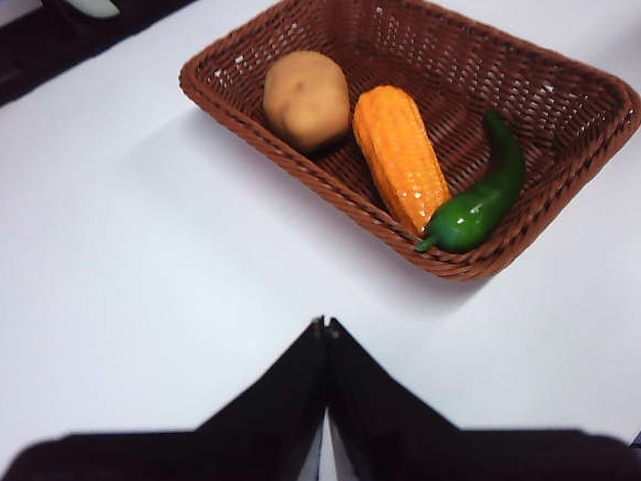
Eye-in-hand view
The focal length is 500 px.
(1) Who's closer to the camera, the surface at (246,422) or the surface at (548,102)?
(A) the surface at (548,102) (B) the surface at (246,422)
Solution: B
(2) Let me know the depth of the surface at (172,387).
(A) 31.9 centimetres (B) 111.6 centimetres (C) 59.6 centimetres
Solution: A
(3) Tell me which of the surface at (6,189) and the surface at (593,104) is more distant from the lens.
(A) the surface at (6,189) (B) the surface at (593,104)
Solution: A
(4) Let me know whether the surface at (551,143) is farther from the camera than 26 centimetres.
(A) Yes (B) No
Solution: A
